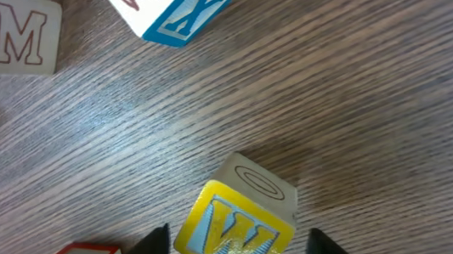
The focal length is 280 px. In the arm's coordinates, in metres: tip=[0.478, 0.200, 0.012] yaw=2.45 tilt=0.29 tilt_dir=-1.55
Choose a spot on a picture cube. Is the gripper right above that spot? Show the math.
Picture cube: at (235, 234)
Spot straight below the gripper: (237, 241)
Offset right in the image ≈ 0.001 m
Offset up in the image ≈ 0.008 m
Image right, in the arm's axes = (cos(yaw), sin(yaw)) = (cos(2.45), sin(2.45)) = (-0.770, 0.638)
Image up, in the arm's axes = (-sin(yaw), cos(yaw)) = (-0.638, -0.770)
Move = offset right × image right + offset up × image up = 0.001 × (-0.770, 0.638) + 0.008 × (-0.638, -0.770) = (-0.006, -0.006) m
New position = tip + move = (0.478, 0.200) + (-0.006, -0.006) = (0.472, 0.194) m
Distance to move = √((-0.006)² + (-0.006)²) = 0.008 m
Lined up (within 0.02 m)? 0.008 < 0.02, so yes
